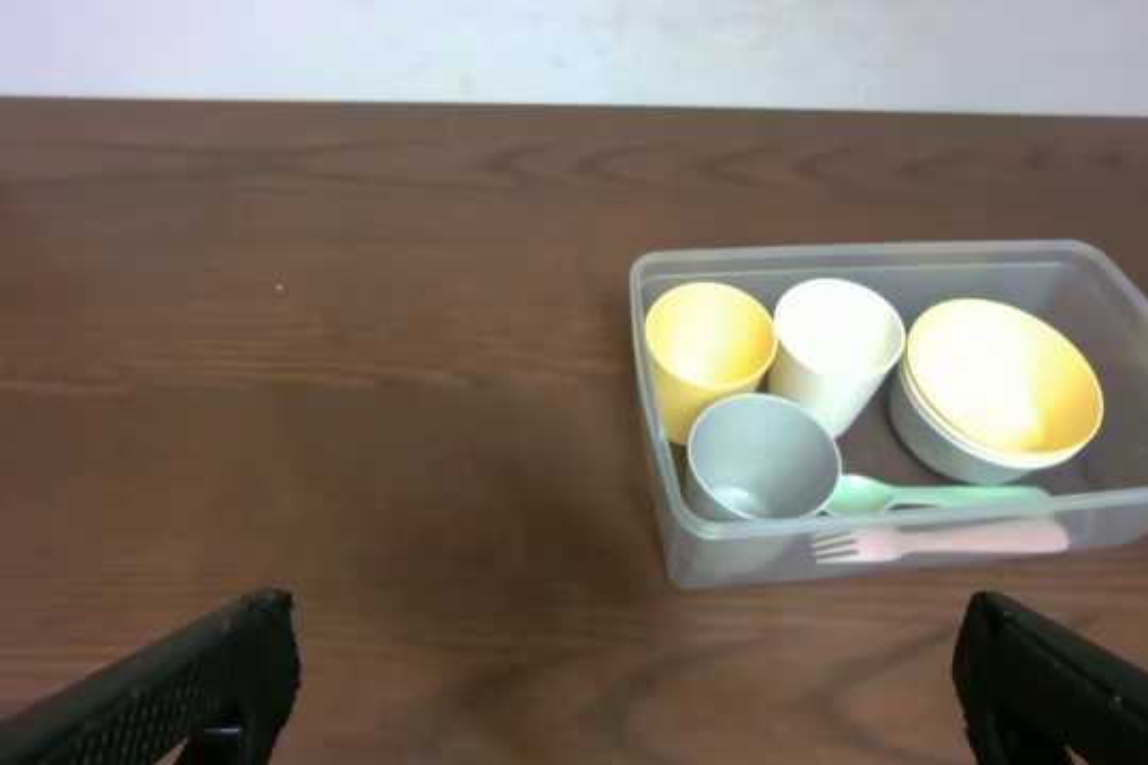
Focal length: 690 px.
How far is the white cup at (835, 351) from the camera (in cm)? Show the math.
Physical span ≈ 7.5 cm
Opposite edges: (776, 309), (881, 384)
Span in pixels = √((881 − 776)² + (384 − 309)²) = 129 px
Depth = focal length × physical span ÷ span in pixels = 690 × 7.5 ÷ 129 = 40.1 cm
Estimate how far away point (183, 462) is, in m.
0.419
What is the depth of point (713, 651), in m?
0.369
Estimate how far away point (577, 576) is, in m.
0.390
